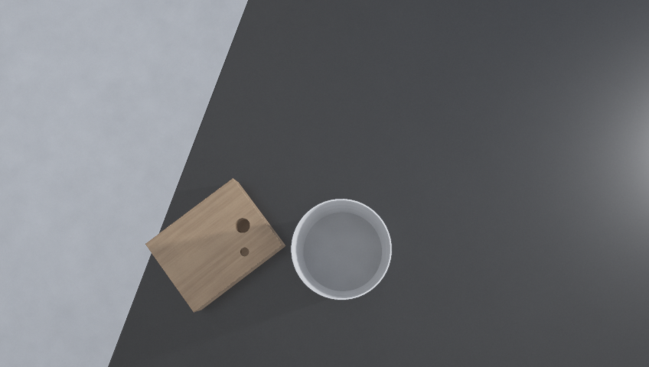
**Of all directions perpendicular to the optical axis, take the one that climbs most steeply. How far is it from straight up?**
82°

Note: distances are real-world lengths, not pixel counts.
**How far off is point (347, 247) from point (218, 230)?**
12.6cm

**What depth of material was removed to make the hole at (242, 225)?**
1.7cm

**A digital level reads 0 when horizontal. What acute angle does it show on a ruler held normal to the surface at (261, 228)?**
90°

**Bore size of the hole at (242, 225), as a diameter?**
1.4cm

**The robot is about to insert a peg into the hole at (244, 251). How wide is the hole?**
0.8cm

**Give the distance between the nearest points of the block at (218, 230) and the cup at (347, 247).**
1.7cm

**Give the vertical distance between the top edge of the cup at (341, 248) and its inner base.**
11.4cm

